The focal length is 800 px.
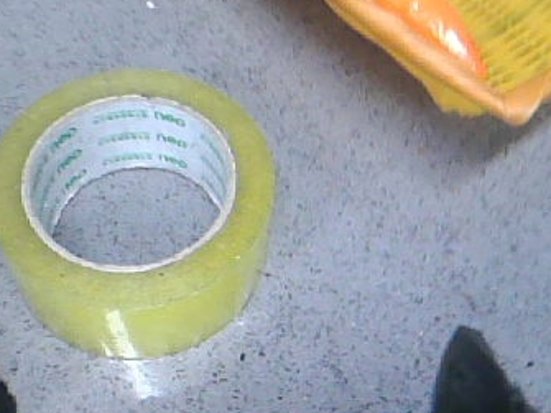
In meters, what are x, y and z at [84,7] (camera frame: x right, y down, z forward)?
(-0.099, -0.103, 0.421)

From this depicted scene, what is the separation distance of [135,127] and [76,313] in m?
0.092

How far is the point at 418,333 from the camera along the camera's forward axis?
1.085ft

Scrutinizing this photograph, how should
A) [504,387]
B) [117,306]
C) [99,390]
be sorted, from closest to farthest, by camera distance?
[504,387]
[117,306]
[99,390]

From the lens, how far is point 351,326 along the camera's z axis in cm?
33.1

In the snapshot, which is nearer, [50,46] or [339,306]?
[339,306]

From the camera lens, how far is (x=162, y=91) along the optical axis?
0.333 metres

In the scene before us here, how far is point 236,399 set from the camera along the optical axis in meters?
0.312

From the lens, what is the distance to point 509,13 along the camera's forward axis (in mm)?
422

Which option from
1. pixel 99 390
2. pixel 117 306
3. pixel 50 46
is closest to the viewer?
pixel 117 306

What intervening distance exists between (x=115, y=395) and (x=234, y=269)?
7.1 cm

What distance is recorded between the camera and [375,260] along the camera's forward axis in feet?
1.143

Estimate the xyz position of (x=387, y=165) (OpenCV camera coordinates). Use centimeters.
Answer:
(5.1, -1.9, 37.6)

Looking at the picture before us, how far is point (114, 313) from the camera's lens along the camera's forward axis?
11.13 inches

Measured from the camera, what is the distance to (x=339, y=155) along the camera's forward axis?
378 millimetres

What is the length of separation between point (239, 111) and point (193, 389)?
11.3cm

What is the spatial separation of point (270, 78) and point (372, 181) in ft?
0.249

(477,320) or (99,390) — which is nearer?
(99,390)

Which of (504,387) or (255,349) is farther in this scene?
(255,349)

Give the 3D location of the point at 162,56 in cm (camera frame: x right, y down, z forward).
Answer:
(-5.7, -7.5, 40.5)

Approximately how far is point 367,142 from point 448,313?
0.092 metres

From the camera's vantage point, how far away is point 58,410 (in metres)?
0.306

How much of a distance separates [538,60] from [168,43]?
0.182 meters
